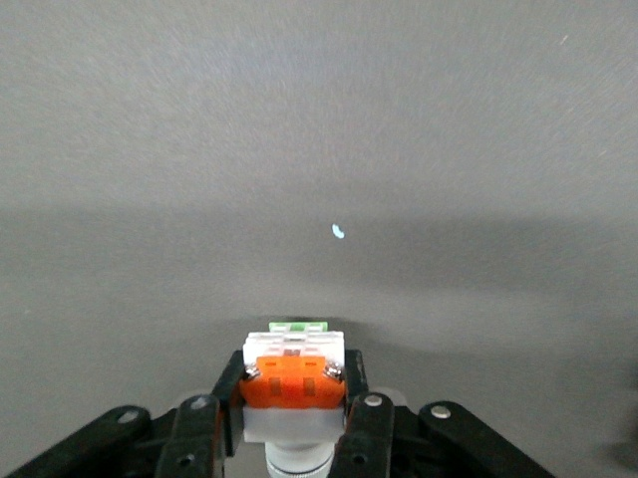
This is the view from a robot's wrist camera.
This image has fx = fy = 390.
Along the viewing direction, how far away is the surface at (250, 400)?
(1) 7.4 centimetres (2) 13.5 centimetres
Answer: (2) 13.5 centimetres
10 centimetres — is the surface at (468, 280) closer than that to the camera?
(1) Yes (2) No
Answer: (2) No
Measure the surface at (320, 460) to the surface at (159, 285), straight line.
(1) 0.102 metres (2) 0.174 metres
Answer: (1) 0.102 metres
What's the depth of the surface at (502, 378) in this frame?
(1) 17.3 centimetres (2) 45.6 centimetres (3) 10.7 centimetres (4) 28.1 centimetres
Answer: (1) 17.3 centimetres
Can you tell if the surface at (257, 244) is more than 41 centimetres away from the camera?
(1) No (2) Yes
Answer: (1) No
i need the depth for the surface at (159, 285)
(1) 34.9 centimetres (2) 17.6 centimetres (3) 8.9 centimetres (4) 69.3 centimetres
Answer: (2) 17.6 centimetres
